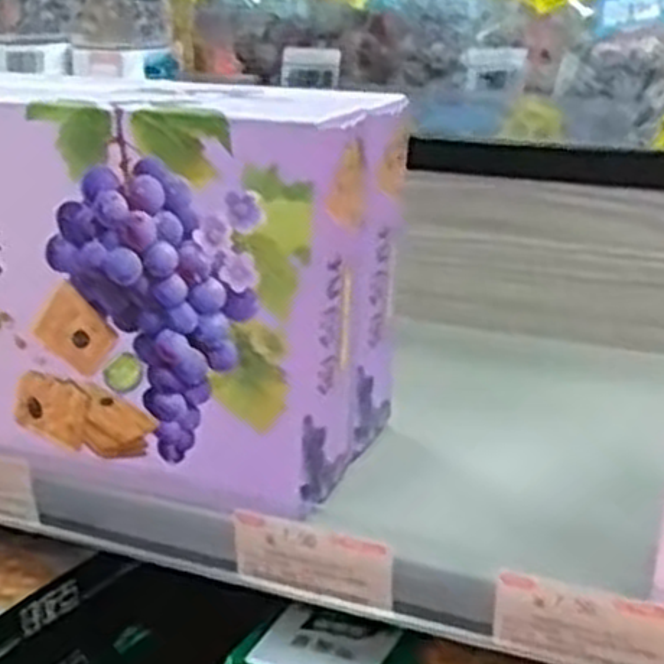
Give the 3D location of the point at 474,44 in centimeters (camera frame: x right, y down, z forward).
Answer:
(9.9, -20.2, 79.5)

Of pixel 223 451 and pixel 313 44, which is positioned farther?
pixel 313 44

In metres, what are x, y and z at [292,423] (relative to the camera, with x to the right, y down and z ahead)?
(-0.013, 0.030, 0.364)

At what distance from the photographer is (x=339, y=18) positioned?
32.19 inches

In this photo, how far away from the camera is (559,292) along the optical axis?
0.588 m

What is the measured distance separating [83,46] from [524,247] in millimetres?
294

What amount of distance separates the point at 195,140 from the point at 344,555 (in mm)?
143

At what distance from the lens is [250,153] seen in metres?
0.345

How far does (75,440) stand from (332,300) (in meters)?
0.108

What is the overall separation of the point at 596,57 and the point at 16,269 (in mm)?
499

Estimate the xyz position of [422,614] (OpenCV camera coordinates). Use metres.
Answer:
(0.029, 0.092, 0.363)

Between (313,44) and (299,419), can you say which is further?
(313,44)

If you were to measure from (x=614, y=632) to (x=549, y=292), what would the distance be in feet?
0.908

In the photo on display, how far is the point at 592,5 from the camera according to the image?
75.6 cm

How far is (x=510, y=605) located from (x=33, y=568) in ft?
0.790

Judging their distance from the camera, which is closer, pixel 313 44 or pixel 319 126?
pixel 319 126

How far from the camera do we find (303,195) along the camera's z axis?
13.65 inches

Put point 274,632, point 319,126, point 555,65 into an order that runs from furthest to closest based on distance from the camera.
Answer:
1. point 555,65
2. point 274,632
3. point 319,126

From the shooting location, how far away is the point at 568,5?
0.764m

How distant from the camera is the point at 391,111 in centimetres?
40.4

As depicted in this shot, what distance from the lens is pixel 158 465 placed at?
15.11 inches

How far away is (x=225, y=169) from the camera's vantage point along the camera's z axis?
348 millimetres

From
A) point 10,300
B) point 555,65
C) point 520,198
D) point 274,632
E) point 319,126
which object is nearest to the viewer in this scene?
point 319,126
